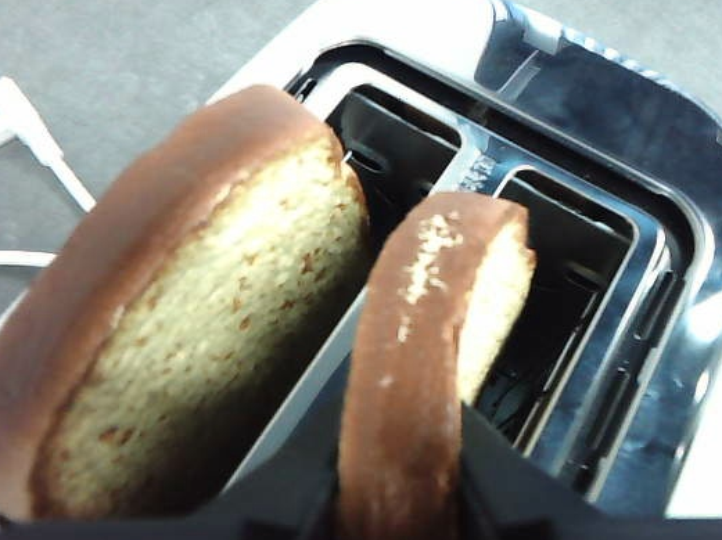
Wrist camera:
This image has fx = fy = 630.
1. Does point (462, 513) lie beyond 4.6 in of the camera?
nope
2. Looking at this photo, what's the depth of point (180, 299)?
approx. 11.9 cm
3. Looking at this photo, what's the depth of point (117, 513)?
approx. 13.7 cm
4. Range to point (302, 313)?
approx. 17.3 cm
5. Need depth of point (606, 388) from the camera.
approx. 14.3 cm
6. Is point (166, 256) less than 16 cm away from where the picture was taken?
yep
